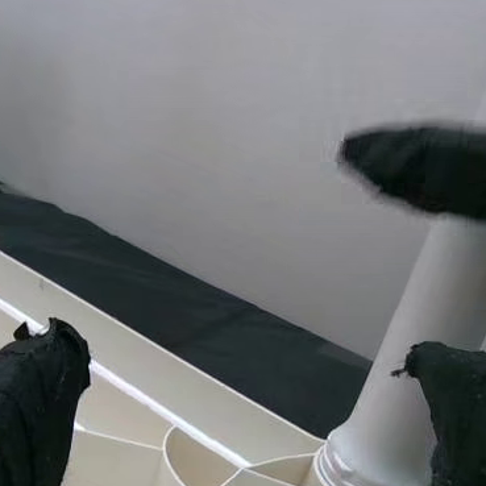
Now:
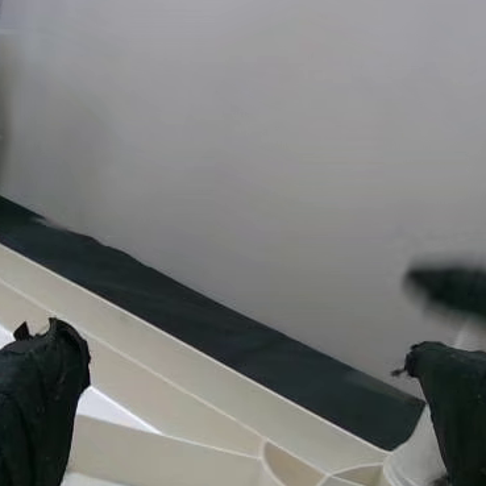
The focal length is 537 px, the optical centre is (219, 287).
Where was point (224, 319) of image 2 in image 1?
[187, 289]
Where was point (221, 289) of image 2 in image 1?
[187, 256]
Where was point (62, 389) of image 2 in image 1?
on the gripper
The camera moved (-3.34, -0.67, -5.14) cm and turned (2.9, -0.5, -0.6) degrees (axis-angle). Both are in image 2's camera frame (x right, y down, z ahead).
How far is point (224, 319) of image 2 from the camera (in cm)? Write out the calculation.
Match in image 1: (187, 289)
Lens distortion: small
With the camera's turn undone = (187, 289) rotated by (-2.9, 0.5, 0.6) degrees = (191, 316)
Disparity in x = 191 - 224 = -33 px
Pixels from centre = 191 - 219 = -28 px
Depth = (focal length * move right - pixels from centre * move ahead) / disparity = (537 * (-3.34) - (-28) * (-5.14)) / (-33) = (-1793.58 - 143.92) / (-33) = -1937.5 / (-33) = 58.7 cm
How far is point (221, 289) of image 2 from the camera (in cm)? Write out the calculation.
Match in image 1: (187, 256)
Lens distortion: small
With the camera's turn undone = (187, 256) rotated by (-2.9, 0.5, 0.6) degrees = (192, 283)
Disparity in x = 192 - 221 = -29 px
Pixels from centre = 192 - 219 = -27 px
Depth = (focal length * move right - pixels from centre * move ahead) / disparity = (537 * (-3.34) - (-27) * (-5.14)) / (-29) = (-1793.58 - 138.78) / (-29) = -1932.36 / (-29) = 66.6 cm
